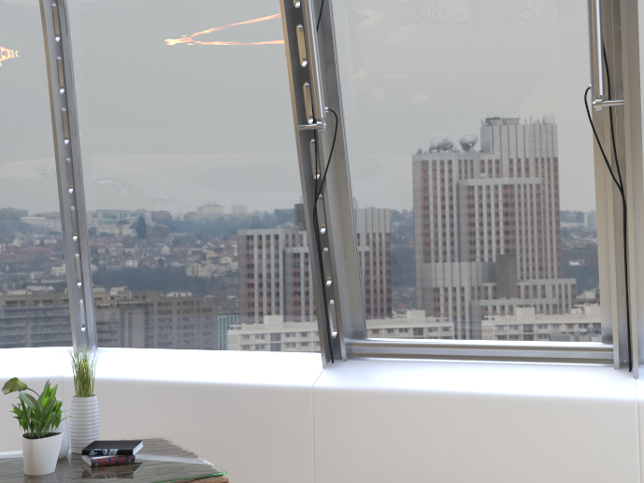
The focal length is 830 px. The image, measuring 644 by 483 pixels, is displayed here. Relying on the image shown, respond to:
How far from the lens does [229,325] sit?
496 centimetres

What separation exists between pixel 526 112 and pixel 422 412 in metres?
1.56

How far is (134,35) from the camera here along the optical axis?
4650 millimetres

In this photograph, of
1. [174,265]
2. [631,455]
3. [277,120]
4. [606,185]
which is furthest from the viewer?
[174,265]

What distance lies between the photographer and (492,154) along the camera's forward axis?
4196 mm

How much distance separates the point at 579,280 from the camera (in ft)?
13.9

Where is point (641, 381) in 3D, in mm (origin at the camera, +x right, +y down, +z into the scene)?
(1479, 648, 3910)

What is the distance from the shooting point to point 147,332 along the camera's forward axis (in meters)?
5.16

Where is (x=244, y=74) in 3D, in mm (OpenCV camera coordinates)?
(-425, -916, 4501)

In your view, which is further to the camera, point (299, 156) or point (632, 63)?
point (299, 156)

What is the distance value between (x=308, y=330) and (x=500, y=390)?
1239 millimetres

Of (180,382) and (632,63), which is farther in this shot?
(180,382)

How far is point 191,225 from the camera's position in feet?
15.9

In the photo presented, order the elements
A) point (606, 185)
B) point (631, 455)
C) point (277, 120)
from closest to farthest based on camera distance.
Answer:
point (631, 455) < point (606, 185) < point (277, 120)

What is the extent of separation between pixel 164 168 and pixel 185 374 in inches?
47.0

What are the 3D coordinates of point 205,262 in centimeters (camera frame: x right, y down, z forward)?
(-69, 13, 489)

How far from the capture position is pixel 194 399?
14.7 feet

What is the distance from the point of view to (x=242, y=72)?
4502 millimetres

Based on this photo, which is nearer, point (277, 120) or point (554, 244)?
point (554, 244)

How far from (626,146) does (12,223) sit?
3.52m

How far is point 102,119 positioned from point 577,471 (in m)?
3.20

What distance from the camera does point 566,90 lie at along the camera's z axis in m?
4.00

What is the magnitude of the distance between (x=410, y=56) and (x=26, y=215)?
2534 millimetres
